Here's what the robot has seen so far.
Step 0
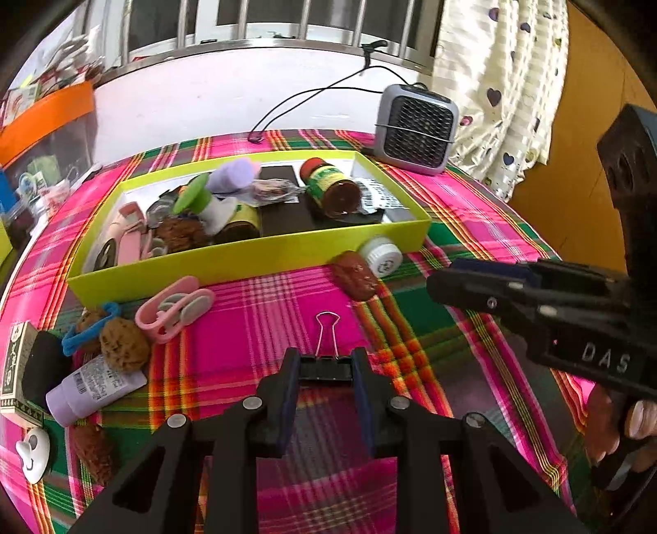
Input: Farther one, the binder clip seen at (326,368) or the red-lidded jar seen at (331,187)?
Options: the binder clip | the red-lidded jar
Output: the red-lidded jar
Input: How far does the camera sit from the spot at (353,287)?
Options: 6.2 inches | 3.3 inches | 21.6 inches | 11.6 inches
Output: 6.2 inches
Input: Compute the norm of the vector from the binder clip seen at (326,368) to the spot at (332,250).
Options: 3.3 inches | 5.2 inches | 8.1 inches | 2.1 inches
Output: 3.3 inches
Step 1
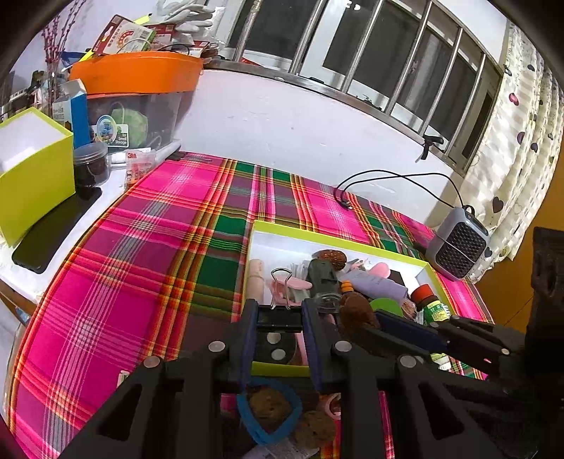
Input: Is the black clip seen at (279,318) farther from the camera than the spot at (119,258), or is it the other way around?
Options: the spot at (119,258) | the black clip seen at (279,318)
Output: the spot at (119,258)
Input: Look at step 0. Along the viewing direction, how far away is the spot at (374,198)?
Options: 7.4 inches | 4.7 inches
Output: 7.4 inches
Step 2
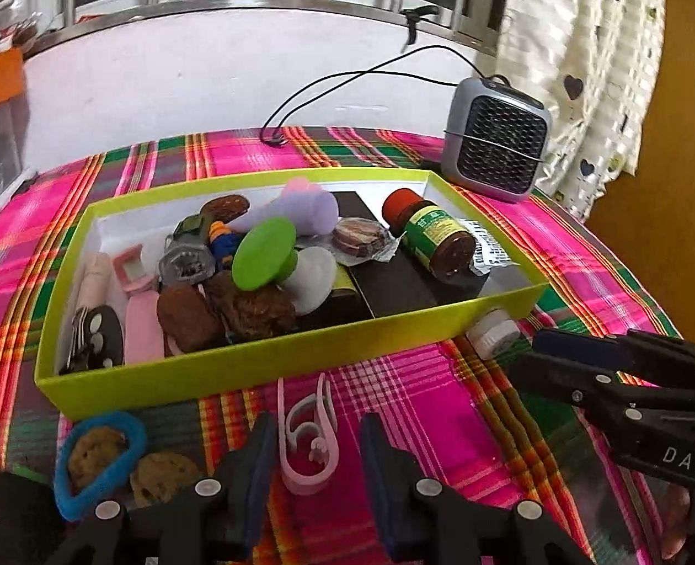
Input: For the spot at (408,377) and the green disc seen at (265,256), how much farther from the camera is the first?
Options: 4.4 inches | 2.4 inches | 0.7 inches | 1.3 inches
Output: 1.3 inches
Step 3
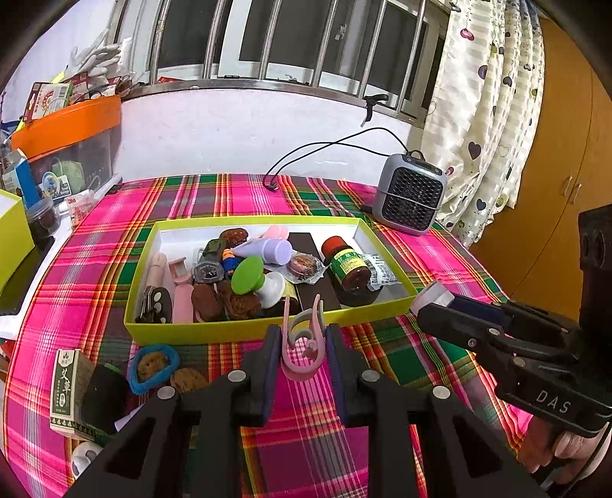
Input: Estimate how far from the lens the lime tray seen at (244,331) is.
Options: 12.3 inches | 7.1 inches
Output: 7.1 inches
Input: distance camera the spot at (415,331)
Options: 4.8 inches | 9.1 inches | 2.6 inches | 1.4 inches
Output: 9.1 inches
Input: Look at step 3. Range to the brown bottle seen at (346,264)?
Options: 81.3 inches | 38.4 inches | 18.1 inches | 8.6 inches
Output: 8.6 inches
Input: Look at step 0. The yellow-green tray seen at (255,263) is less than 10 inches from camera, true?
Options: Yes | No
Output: Yes
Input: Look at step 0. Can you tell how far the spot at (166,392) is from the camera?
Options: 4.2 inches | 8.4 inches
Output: 4.2 inches
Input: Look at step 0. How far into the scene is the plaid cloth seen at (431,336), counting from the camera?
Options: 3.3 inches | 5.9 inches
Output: 5.9 inches
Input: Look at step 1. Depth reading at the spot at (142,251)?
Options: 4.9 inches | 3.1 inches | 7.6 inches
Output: 7.6 inches
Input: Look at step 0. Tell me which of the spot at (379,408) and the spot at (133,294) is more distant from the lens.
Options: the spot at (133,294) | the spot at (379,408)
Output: the spot at (133,294)
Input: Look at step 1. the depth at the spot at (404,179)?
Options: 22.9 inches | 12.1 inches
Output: 22.9 inches
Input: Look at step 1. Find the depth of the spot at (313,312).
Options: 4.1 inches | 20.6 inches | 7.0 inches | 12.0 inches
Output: 4.1 inches
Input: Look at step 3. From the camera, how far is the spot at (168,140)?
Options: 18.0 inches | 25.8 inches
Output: 18.0 inches
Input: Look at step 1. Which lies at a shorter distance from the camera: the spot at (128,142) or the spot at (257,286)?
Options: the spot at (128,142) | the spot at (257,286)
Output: the spot at (257,286)
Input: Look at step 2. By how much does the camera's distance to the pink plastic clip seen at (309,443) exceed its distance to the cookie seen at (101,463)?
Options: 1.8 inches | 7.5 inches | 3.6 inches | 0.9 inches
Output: 1.8 inches
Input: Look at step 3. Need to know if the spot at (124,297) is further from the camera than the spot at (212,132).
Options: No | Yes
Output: No
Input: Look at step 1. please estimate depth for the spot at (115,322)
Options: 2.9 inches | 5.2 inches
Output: 5.2 inches
